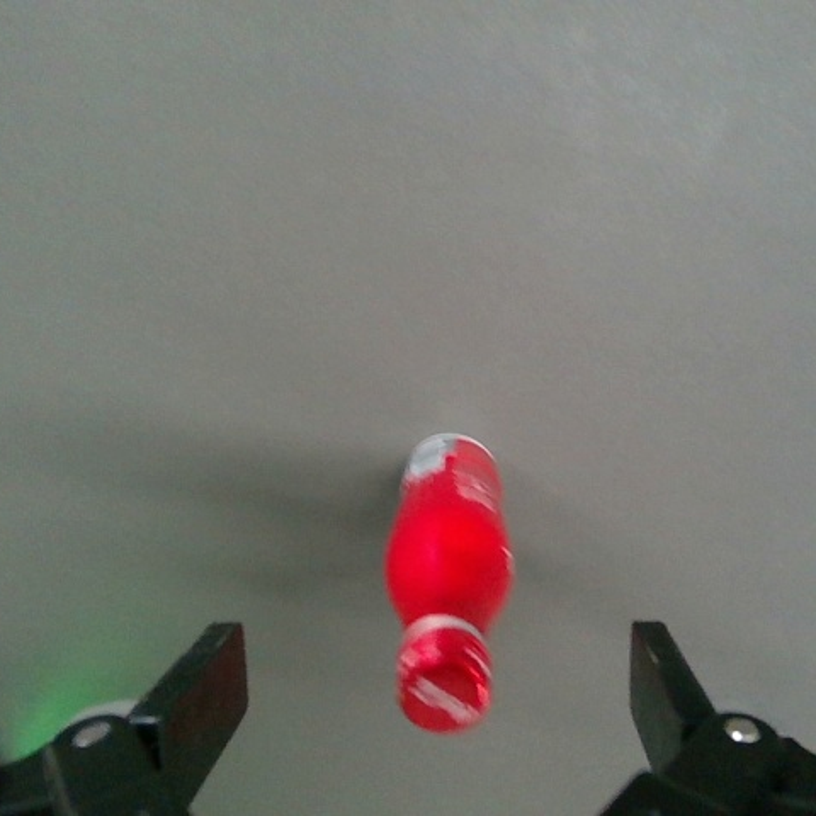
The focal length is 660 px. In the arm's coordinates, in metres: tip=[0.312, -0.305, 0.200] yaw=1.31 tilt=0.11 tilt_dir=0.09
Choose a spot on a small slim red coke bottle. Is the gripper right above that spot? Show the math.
Small slim red coke bottle: pixel (451, 560)
Going straight down, the gripper lands at: (440, 416)
Error right in the image ~ 0.004 m
Error up in the image ~ -0.012 m
Image right, in the arm's axes = (cos(yaw), sin(yaw)) = (cos(1.31), sin(1.31)) = (0.258, 0.966)
Image up, in the arm's axes = (-sin(yaw), cos(yaw)) = (-0.966, 0.258)
Move = error right * image right + error up * image up = 0.004 * (0.258, 0.966) + (-0.012) * (-0.966, 0.258) = (0.013, 0.001) m
Goal = tip + move = (0.312, -0.305) + (0.013, 0.001) = (0.325, -0.304) m
Length of the move = sqrt(0.013**2 + 0.001**2) = 0.013 m
Lined up (within 0.02 m)? 0.013 < 0.02, so yes
